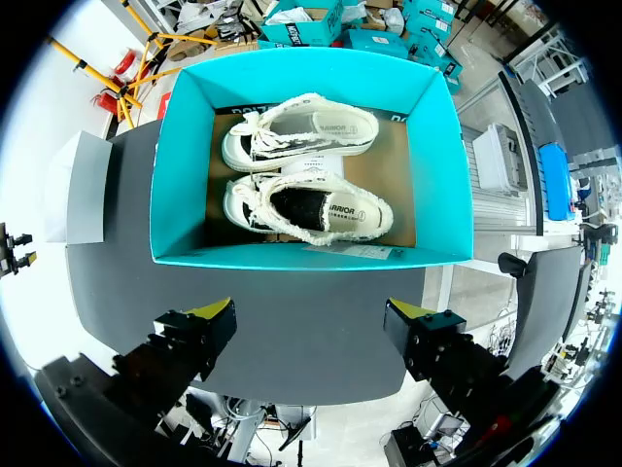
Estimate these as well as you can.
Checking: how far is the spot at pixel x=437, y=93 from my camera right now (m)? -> about 0.213 meters
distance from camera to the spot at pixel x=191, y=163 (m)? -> about 0.277 meters
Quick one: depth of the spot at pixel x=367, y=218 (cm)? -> about 32.0 centimeters
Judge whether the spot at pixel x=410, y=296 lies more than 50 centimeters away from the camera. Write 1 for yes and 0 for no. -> 0
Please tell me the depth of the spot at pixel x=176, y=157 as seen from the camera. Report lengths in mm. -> about 232 millimeters
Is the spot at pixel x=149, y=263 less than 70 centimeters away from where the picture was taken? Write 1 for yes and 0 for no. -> 1
